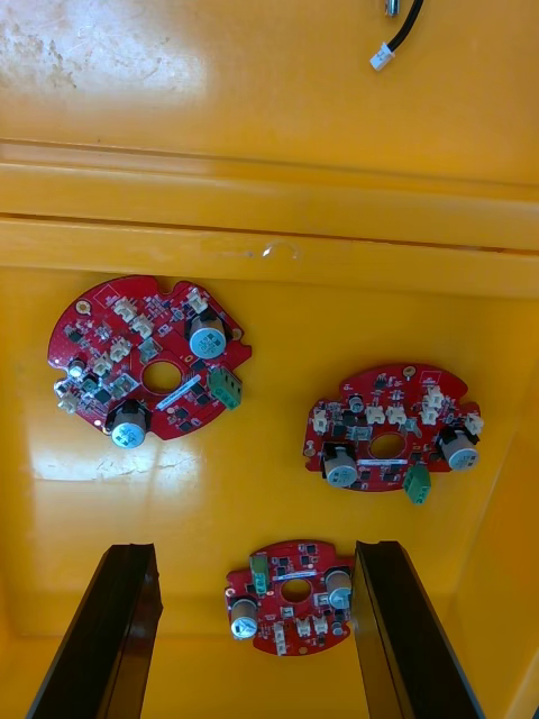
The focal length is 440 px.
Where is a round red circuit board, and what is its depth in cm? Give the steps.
Pixel: (94, 326)
Edge pixels: (49, 344), (235, 367)
Size in pixels = √((235 - 49)² + (367 - 344)²) = 187 px
Physical size ≈ 8.7 cm
Depth = focal length × physical size / size in pixels = 440 × 8.7 / 187 = 20.5 cm
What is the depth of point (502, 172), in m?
0.19
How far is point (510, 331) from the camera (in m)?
0.23
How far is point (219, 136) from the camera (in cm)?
18.3
